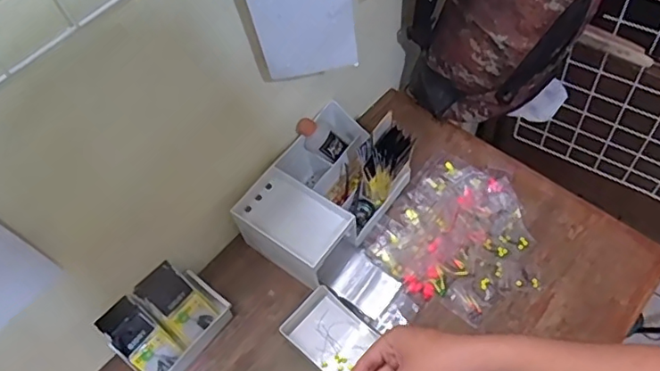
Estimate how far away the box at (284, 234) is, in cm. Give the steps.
Endpoints: (233, 206), (328, 273)
True span ~ 16.1 cm
Apparent span = sqrt((328 - 233)**2 + (273 - 206)**2) = 116 px
Focal length ~ 560 px
Distance from the camera = focal length * true span / apparent span = 560 * 16.1 / 116 = 77.7 cm
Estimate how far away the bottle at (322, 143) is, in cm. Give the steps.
Endpoints: (298, 121), (341, 155)
True span ~ 8.0 cm
Apparent span = sqrt((341 - 298)**2 + (155 - 121)**2) = 55 px
Distance from the camera = focal length * true span / apparent span = 560 * 8.0 / 55 = 81.5 cm
